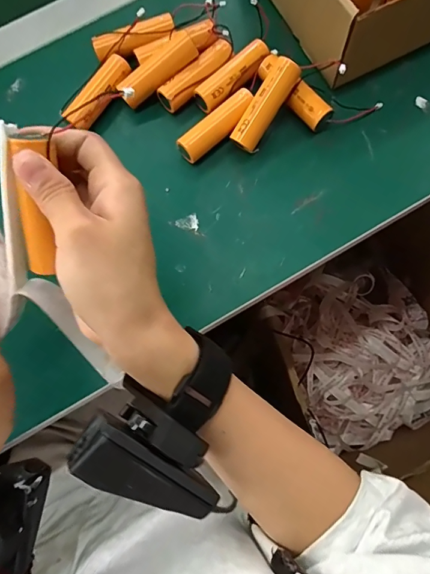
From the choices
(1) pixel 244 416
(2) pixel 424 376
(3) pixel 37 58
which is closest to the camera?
(1) pixel 244 416

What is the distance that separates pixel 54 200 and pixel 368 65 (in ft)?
0.962

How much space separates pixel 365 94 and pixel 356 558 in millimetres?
338

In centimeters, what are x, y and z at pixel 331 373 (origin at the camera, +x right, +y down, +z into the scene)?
(23.8, 17.6, 81.1)

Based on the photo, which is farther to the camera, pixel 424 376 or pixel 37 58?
pixel 424 376

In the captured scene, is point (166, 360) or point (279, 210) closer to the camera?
point (166, 360)

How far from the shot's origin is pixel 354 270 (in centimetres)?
85.2

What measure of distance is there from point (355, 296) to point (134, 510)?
64.8 cm

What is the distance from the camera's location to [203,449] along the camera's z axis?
0.199 meters

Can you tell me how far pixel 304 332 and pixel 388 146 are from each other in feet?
1.800

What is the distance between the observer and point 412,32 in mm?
327

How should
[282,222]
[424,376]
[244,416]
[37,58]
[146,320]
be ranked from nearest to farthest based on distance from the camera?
[146,320] → [244,416] → [282,222] → [37,58] → [424,376]

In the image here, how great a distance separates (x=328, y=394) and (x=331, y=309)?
0.171 meters

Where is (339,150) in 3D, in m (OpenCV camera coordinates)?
(0.103, -0.113, 0.331)

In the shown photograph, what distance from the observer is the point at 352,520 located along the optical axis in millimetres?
231

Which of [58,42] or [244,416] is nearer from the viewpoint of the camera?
[244,416]

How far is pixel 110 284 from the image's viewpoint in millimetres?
181

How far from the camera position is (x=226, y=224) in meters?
0.324

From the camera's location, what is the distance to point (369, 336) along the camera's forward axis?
84.2 cm

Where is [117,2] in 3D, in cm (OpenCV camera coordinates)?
(-9.2, -26.9, 38.5)

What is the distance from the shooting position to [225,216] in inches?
12.81

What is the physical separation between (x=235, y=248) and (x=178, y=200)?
0.203ft

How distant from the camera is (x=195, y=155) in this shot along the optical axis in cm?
32.6
